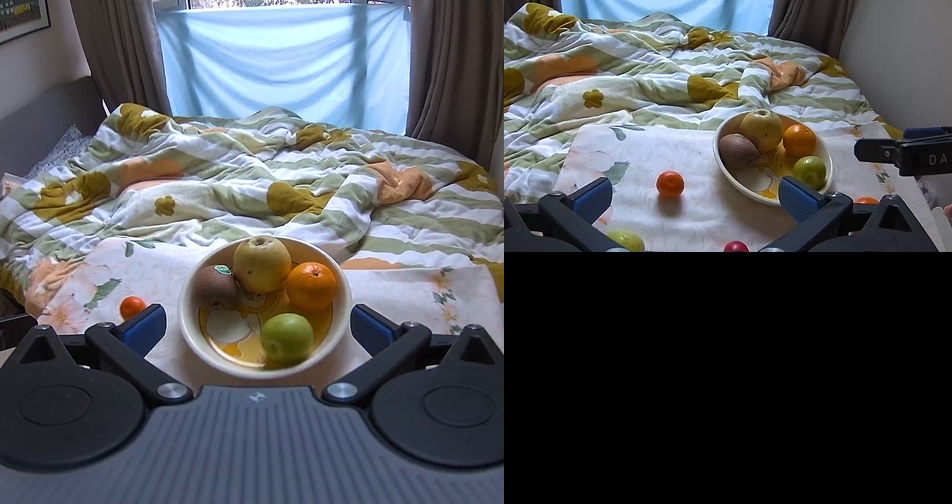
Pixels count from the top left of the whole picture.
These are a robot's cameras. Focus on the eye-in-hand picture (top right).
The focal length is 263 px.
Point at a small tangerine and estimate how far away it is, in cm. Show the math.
Position in the image: (670, 183)
Endpoints: (655, 183), (683, 188)
Apparent span = sqrt((683 - 655)^2 + (188 - 183)^2) = 28 px
Physical span: about 3.8 cm
Distance = focal length * physical span / apparent span = 263 * 3.8 / 28 = 35.7 cm
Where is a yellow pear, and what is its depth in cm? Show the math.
Position in the image: (761, 129)
Endpoints: (746, 113), (778, 142)
Apparent span = sqrt((778 - 746)^2 + (142 - 113)^2) = 43 px
Physical span: about 6.9 cm
Distance = focal length * physical span / apparent span = 263 * 6.9 / 43 = 42.2 cm
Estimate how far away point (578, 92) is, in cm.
74.5
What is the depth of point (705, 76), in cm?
98.0
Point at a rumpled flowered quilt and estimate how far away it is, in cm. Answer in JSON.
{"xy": [589, 72], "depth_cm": 87.5}
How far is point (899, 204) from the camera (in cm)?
7.5
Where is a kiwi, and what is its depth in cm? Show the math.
Position in the image: (739, 151)
Endpoints: (732, 134), (744, 169)
Apparent span = sqrt((744 - 732)^2 + (169 - 134)^2) = 37 px
Physical span: about 5.5 cm
Distance = focal length * physical span / apparent span = 263 * 5.5 / 37 = 39.1 cm
